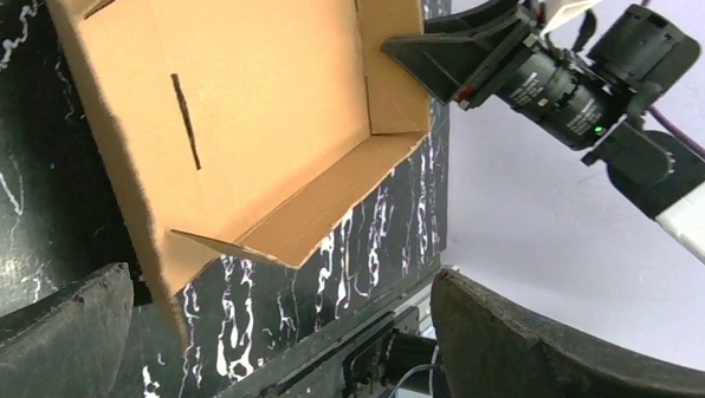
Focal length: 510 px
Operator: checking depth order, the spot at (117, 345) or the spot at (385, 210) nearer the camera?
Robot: the spot at (117, 345)
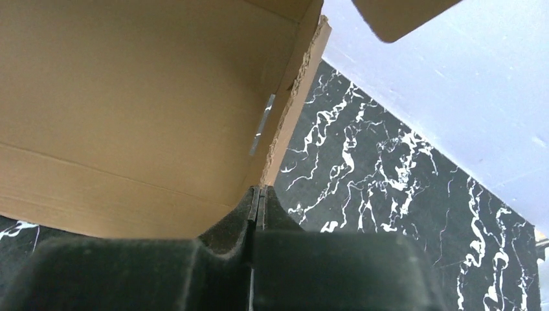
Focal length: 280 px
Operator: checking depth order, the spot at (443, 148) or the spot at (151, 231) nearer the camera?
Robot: the spot at (151, 231)
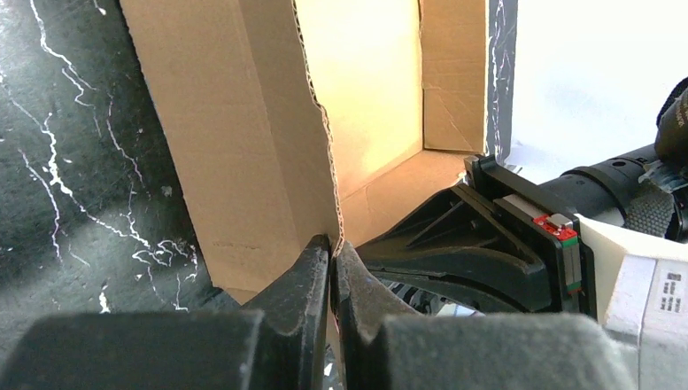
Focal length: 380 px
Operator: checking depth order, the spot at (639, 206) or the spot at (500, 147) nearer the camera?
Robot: the spot at (639, 206)
